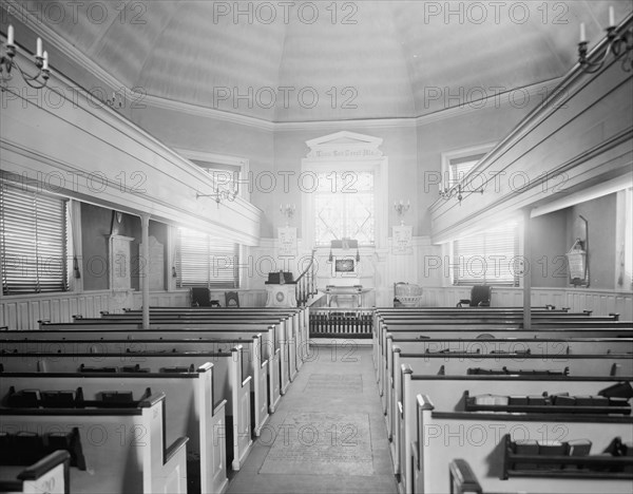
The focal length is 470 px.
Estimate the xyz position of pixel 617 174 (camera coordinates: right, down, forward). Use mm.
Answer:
(2376, -570, 3713)

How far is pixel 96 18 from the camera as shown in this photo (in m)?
8.96

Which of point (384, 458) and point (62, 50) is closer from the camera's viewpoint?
point (384, 458)

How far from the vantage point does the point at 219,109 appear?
1274 cm

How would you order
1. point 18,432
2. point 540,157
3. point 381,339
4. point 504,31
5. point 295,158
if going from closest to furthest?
point 18,432 < point 540,157 < point 381,339 < point 504,31 < point 295,158

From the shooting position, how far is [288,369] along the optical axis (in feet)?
22.0

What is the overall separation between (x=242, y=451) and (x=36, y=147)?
315 cm

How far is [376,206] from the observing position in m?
13.4

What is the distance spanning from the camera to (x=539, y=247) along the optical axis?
33.3ft

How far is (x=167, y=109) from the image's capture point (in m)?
12.1

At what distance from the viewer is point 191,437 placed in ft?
10.8

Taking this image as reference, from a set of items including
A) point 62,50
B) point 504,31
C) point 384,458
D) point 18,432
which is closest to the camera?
point 18,432

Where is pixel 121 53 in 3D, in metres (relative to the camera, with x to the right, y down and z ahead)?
(-4.24, -4.22, 10.25)

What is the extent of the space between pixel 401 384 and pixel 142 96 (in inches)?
415

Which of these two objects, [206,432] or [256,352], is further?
[256,352]

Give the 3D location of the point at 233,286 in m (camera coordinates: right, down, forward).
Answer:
(-2.26, 1.08, 12.82)

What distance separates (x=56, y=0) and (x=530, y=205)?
831 cm

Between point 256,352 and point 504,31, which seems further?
point 504,31

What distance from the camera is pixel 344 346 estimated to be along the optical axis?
980 centimetres

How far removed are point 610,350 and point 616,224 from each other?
4.28 meters

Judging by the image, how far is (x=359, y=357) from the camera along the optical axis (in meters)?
8.68

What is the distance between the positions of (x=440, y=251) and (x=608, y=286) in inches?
199

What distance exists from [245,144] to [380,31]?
181 inches
